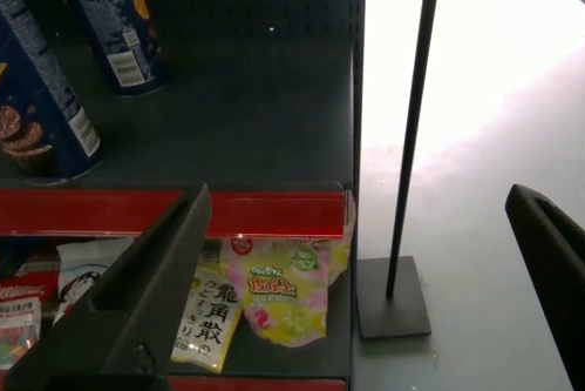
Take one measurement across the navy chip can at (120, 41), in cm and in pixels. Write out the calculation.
True span ~ 6.2 cm
Endpoints: (93, 53), (151, 28)
Apparent span = sqrt((151 - 93)**2 + (53 - 28)**2) = 63 px
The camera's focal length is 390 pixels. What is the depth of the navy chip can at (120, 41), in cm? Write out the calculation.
Depth = focal length * true span / apparent span = 390 * 6.2 / 63 = 38.4 cm
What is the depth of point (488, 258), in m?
1.404
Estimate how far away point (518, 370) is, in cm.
114.9
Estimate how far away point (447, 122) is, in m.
1.922
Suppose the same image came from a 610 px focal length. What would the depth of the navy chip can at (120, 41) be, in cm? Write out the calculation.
Depth = focal length * true span / apparent span = 610 * 6.2 / 63 = 60.0 cm
